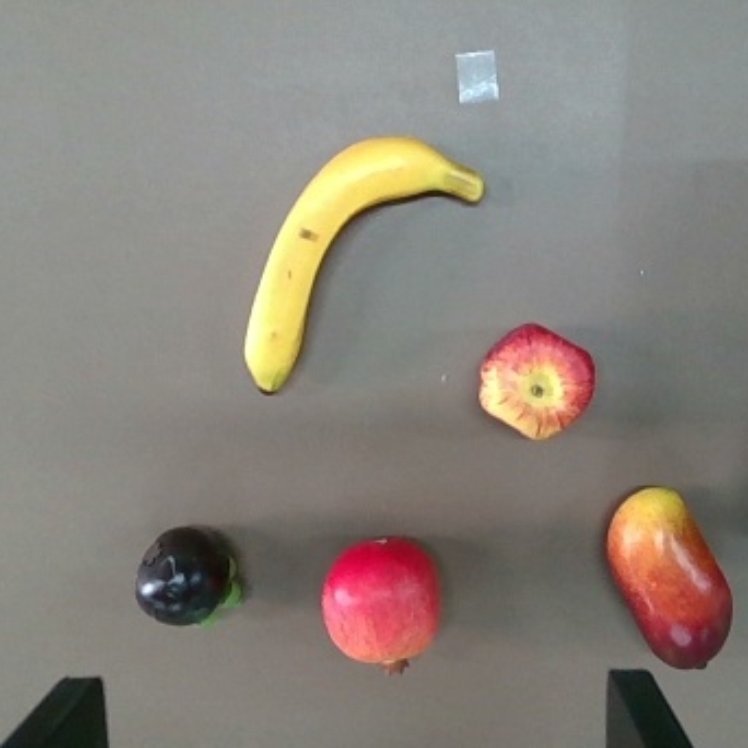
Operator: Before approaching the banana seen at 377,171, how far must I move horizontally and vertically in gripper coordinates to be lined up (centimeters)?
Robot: left 1.3 cm, up 15.1 cm
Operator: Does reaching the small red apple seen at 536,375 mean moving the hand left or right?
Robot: right
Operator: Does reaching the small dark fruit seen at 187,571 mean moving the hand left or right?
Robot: left
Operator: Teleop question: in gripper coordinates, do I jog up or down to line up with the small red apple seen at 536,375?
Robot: up
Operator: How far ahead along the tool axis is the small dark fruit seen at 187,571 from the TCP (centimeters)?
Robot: 35.6 cm
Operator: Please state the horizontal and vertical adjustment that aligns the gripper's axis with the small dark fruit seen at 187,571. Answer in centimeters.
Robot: left 13.3 cm, down 9.4 cm
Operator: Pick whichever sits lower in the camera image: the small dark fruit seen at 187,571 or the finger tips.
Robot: the finger tips
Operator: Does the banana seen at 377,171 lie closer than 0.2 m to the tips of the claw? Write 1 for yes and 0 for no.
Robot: 0
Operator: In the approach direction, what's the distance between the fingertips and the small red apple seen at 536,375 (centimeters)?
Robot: 33.0 cm
